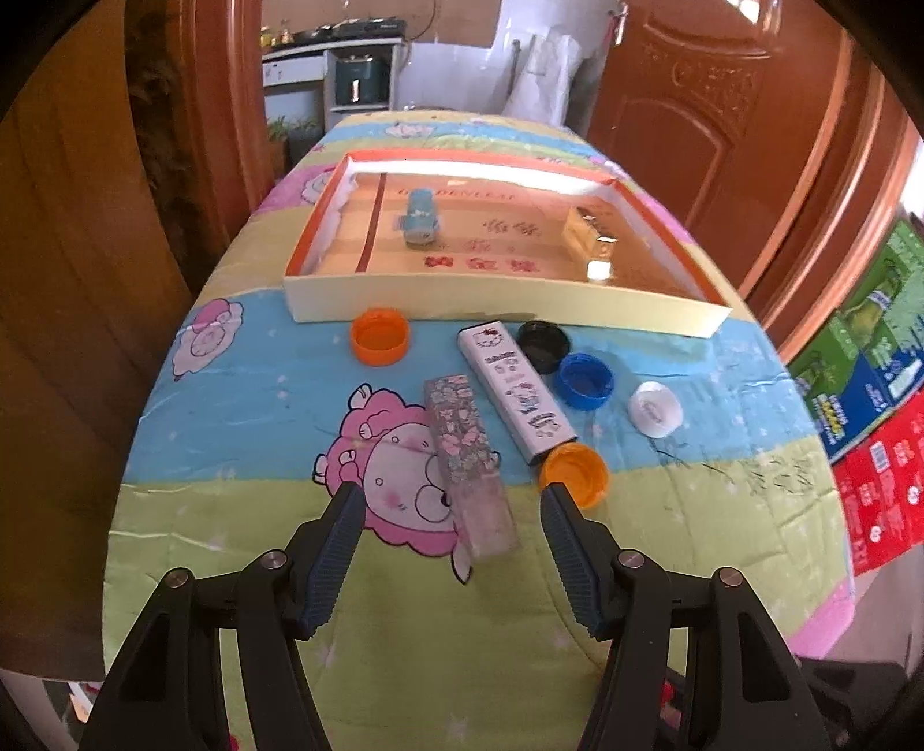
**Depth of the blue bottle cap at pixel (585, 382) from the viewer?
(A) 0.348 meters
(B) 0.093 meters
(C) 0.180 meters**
(C) 0.180 meters

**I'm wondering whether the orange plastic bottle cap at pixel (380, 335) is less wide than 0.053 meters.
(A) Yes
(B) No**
(A) Yes

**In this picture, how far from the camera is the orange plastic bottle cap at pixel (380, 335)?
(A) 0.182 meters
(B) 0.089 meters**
(A) 0.182 meters

